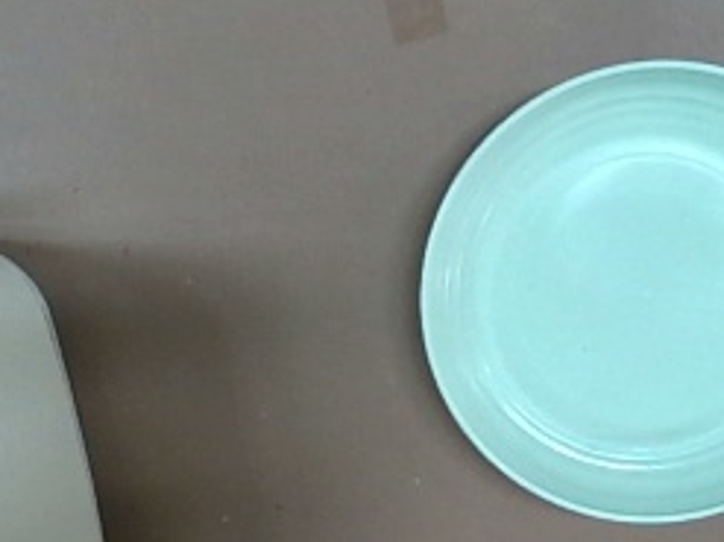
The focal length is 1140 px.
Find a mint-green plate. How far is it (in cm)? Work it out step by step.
Pixel: (655, 291)
Edges: (656, 62), (656, 520)
Apparent size = 520 − 62 = 458 px
True size ≈ 19.9 cm
Depth = focal length × true size / apparent size = 1140 × 19.9 / 458 = 49.5 cm
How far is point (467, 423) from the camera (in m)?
0.503
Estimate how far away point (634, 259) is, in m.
0.497
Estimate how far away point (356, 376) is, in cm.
52.3
